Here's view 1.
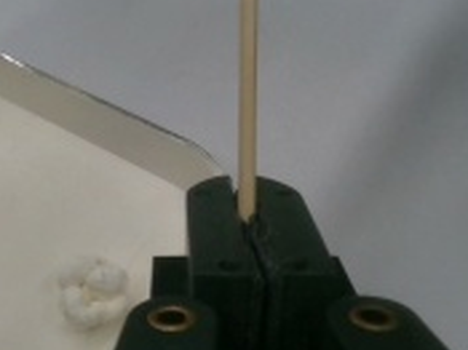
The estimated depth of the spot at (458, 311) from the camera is 185 mm.
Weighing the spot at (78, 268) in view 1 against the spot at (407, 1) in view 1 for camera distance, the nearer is the spot at (78, 268) in view 1.
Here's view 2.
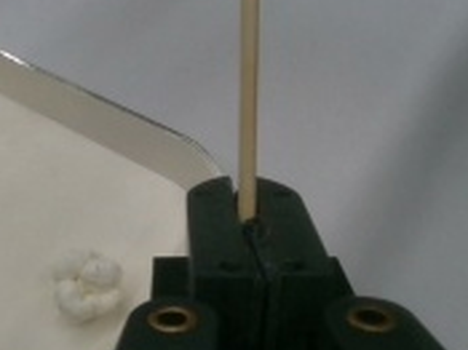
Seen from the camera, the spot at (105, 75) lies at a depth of 250 mm.
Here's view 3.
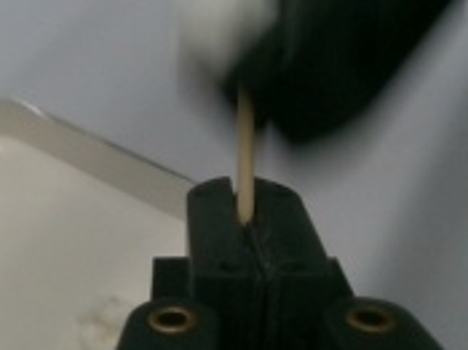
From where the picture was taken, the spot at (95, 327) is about 195 mm away.
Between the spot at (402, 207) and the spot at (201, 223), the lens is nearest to the spot at (201, 223).
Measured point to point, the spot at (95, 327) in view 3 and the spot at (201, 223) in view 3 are 121 mm apart.
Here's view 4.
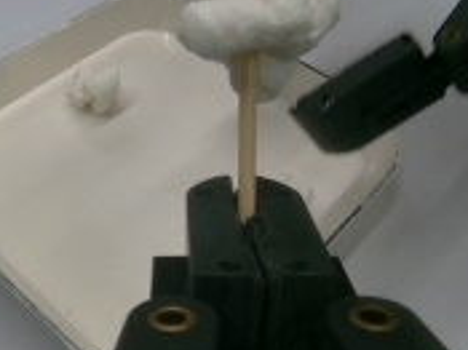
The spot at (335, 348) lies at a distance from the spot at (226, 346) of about 17 mm.
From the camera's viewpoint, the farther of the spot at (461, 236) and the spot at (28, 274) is the spot at (461, 236).
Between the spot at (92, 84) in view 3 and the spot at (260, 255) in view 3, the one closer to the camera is the spot at (260, 255) in view 3.
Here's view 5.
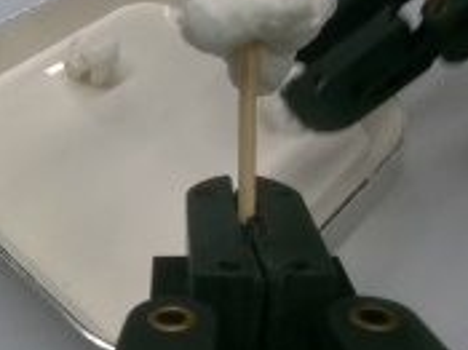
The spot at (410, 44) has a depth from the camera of 171 mm.
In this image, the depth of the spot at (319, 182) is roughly 219 mm.
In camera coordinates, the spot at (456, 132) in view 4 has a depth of 262 mm.
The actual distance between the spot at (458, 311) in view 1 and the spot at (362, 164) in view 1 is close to 63 mm.
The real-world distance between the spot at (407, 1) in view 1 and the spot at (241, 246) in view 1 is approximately 237 mm.
